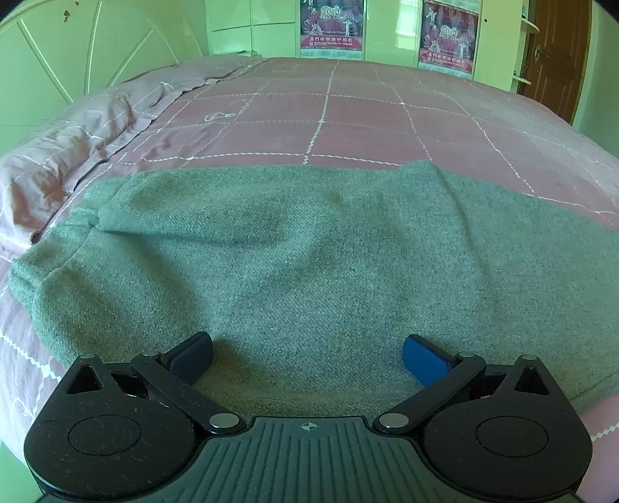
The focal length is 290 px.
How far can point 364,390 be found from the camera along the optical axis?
0.418ft

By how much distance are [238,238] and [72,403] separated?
151mm

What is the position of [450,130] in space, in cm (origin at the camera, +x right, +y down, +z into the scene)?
(24.7, -24.0, 41.5)

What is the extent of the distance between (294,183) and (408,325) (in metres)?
0.154

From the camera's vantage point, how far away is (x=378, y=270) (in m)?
0.178

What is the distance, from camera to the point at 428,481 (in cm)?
4.2

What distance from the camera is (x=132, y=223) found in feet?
0.577

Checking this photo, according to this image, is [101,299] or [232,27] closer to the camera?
[101,299]

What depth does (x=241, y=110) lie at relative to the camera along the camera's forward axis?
46.3 cm

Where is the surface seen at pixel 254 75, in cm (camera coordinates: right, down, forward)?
(-16.5, -61.2, 75.6)

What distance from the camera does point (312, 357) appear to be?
0.457 ft

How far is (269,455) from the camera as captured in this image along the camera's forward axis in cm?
5.1

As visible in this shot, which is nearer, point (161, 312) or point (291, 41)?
point (161, 312)

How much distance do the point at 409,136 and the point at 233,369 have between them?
0.396 m

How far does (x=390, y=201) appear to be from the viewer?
22.4cm

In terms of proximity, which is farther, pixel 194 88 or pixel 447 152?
pixel 194 88

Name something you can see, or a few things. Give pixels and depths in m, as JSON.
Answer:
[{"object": "grey pants", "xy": [310, 247], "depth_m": 0.190}, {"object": "pink bed", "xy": [348, 109], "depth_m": 0.455}]

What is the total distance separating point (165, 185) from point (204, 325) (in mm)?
138
